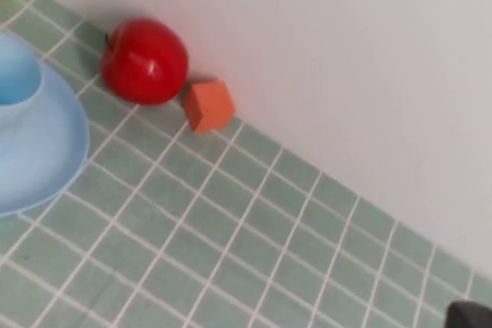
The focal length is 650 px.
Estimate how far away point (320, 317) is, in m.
0.606
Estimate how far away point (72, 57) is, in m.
0.653
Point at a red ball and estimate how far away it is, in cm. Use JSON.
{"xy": [147, 59], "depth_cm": 60.0}
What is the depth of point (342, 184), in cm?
71.8
